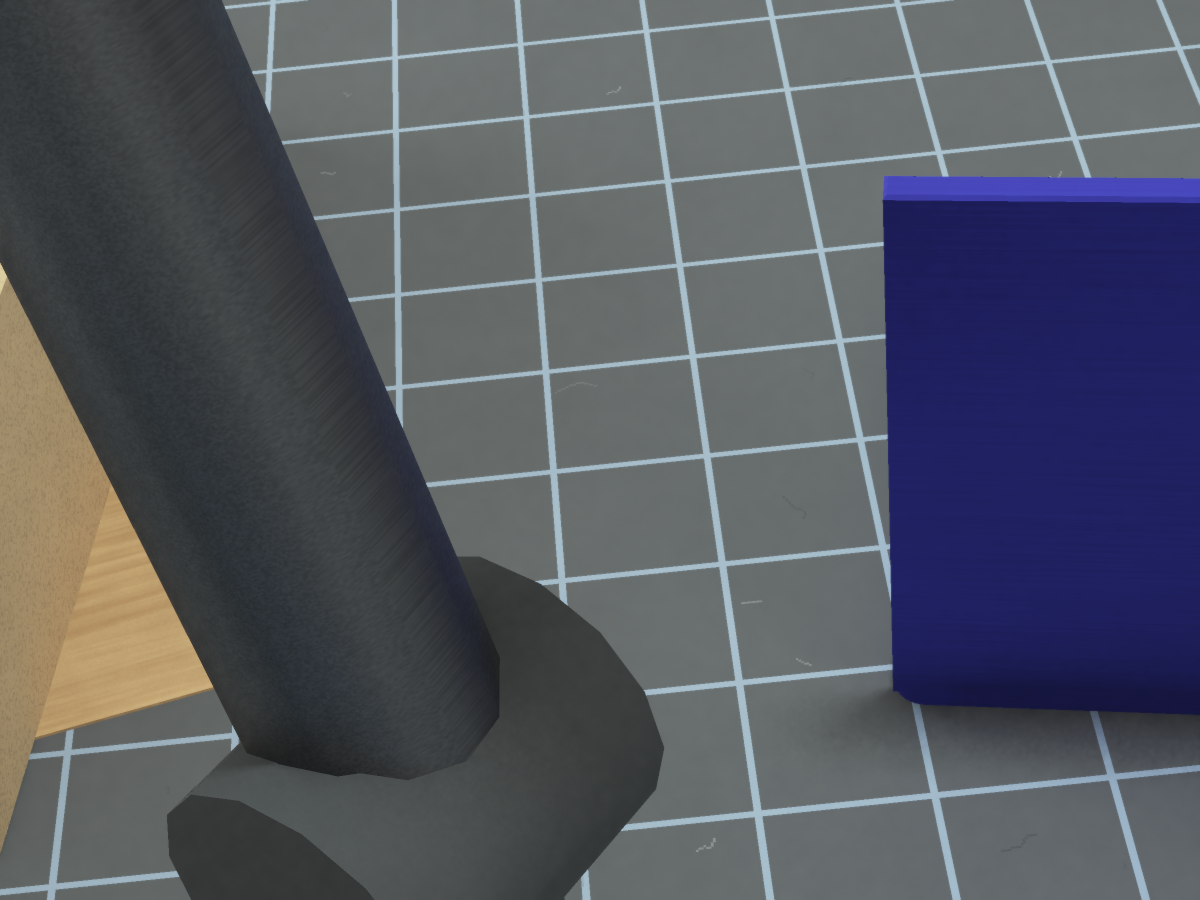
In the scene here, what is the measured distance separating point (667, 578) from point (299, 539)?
15.23 inches

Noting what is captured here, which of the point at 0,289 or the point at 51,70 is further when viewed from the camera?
the point at 0,289

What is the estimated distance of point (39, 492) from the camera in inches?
32.40

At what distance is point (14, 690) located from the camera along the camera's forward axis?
79.7 cm

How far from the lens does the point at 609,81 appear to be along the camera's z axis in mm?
1058

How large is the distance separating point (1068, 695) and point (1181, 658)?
0.039m

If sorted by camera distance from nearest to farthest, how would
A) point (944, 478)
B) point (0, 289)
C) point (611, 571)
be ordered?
point (944, 478) → point (0, 289) → point (611, 571)

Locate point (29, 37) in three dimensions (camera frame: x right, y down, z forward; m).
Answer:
(-0.091, -0.066, 0.414)

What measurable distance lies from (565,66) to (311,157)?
11.4 centimetres

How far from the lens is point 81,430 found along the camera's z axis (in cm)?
86.7

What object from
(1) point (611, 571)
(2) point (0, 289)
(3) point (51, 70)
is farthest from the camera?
(1) point (611, 571)

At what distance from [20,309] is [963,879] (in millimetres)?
336

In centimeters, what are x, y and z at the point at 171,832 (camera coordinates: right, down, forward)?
(-8.6, 7.7, 52.2)

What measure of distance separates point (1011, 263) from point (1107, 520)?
108 mm

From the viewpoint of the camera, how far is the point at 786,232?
975 millimetres

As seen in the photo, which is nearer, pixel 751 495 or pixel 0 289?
pixel 0 289

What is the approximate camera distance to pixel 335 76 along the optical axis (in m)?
1.077

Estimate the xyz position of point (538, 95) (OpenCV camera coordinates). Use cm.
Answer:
(-2.5, -14.4, 105.5)

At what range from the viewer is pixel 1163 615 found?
2.442ft

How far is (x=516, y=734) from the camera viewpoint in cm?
51.1

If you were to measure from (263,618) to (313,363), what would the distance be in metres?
0.050

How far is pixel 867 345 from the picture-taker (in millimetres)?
924

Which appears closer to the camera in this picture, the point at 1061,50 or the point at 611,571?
the point at 611,571
